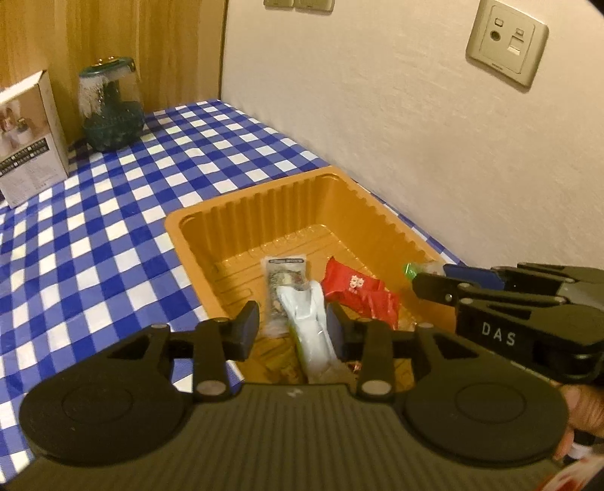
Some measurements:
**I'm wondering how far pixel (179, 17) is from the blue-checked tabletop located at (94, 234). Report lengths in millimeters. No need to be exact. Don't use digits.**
four hundred seventy millimetres

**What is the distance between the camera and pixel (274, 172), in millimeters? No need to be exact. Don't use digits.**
four hundred twenty-three millimetres

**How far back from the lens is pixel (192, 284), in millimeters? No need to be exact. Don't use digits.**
one hundred ninety-nine millimetres

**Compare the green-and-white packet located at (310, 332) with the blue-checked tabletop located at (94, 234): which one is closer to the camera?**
the green-and-white packet

